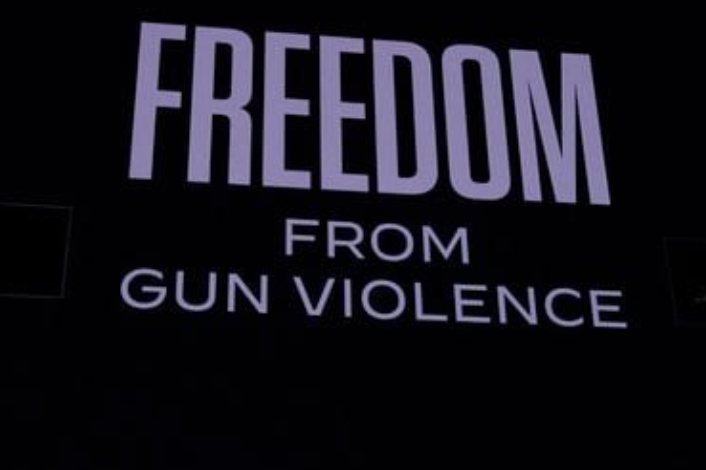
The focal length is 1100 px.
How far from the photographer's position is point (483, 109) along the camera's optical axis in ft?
19.8

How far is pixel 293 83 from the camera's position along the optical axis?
5947 mm

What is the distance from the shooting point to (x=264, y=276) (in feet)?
18.0

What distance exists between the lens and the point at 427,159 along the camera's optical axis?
5849mm

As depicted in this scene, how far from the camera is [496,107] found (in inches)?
238

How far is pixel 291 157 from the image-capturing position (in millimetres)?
5763

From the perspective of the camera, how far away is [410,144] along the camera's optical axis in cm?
589

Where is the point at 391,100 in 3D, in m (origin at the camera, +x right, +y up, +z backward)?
(0.21, 0.73, -5.97)

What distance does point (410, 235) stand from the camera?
18.6 ft

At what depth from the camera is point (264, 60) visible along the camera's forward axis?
5.96 meters

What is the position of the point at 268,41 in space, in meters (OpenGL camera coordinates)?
(-0.46, 1.07, -6.02)
